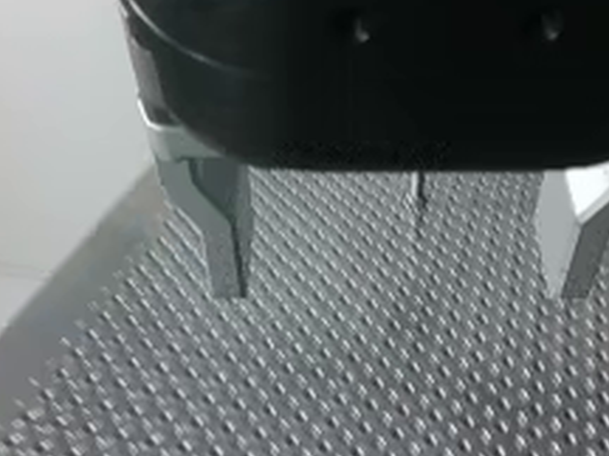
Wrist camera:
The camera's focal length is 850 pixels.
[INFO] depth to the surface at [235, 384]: 548mm
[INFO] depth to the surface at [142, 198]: 743mm
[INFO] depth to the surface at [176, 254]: 671mm
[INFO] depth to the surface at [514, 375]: 547mm
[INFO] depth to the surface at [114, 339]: 589mm
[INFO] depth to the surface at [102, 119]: 1541mm
